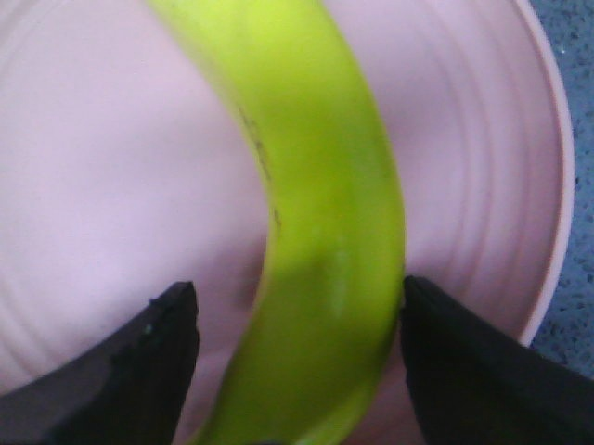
Find the depth of the surface at 196,118. No need to be exact.
The surface at 196,118 sits about 6 inches away.
From the camera's point of view, which is nearer: the surface at 467,372 or the surface at 287,158?
That's the surface at 467,372.
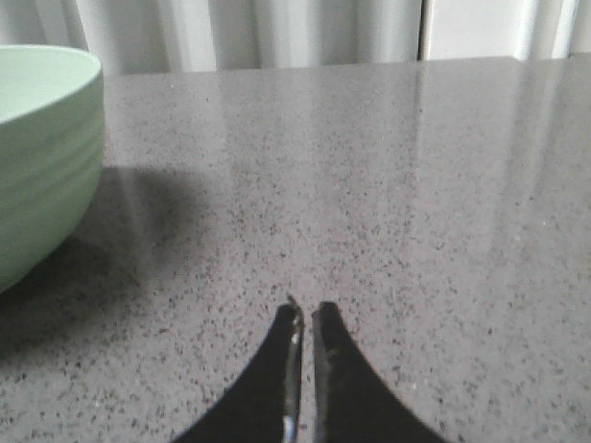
Find the depth of the surface at 20,159. No need to be exact.
The surface at 20,159 sits about 7 inches away.
From the camera's point of view, which is nearer: the surface at 557,431 or the surface at 525,196?
That's the surface at 557,431.
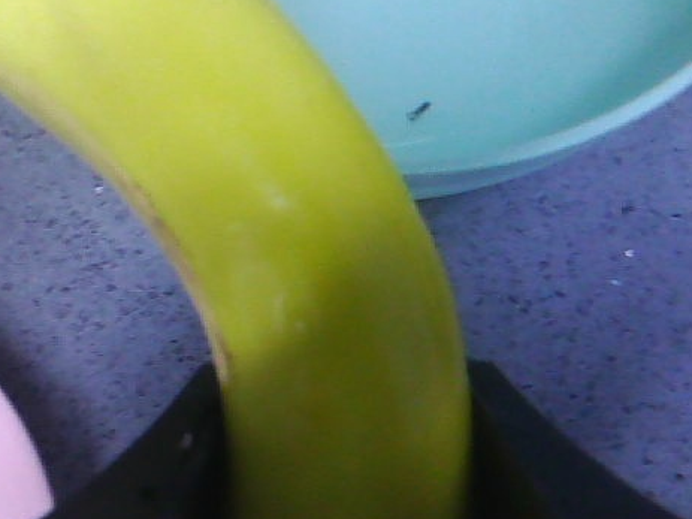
Find the depth of the surface at 419,492. No need to be exact.
The surface at 419,492 sits about 3 inches away.
From the camera's point of view, which is nearer: the surface at 314,501 or the surface at 434,286?
That's the surface at 314,501.
